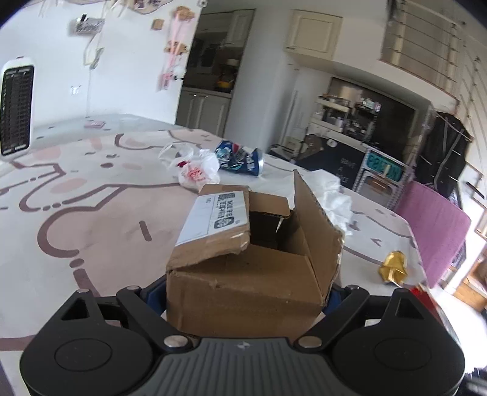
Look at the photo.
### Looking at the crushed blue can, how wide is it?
100 millimetres.

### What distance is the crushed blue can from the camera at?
451 millimetres.

